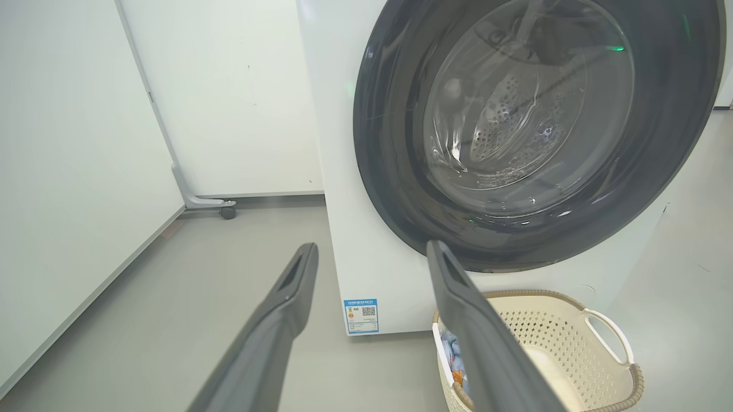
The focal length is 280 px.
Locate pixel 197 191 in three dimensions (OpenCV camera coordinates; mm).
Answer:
(-687, -126, 1139)

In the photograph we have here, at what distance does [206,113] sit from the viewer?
0.977 metres

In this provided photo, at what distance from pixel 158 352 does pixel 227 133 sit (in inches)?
29.01

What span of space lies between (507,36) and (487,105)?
0.303ft

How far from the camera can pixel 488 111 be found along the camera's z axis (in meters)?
0.425

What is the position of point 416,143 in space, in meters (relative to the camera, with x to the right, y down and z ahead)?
(0.075, -0.116, 0.411)

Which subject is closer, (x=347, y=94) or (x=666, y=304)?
(x=347, y=94)

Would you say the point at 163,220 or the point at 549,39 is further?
the point at 163,220

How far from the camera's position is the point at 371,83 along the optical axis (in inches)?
13.63

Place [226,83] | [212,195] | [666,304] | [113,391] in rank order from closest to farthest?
1. [113,391]
2. [666,304]
3. [226,83]
4. [212,195]

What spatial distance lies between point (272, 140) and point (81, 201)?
1.886 ft

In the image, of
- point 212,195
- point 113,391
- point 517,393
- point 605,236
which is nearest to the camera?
point 517,393

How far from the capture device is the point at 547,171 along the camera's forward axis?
1.552ft

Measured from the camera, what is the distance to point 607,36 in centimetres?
33.8

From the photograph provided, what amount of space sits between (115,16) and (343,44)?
928 mm

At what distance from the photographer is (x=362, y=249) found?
0.503 metres

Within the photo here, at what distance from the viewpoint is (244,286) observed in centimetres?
80.3

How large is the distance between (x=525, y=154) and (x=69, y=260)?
100.0 centimetres

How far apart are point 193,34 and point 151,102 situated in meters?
0.281

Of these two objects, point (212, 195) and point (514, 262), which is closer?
point (514, 262)

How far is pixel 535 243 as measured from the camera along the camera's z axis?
466mm

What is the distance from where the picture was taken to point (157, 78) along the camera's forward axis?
91.0cm

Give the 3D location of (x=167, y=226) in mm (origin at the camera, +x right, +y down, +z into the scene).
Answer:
(-710, 12, 997)
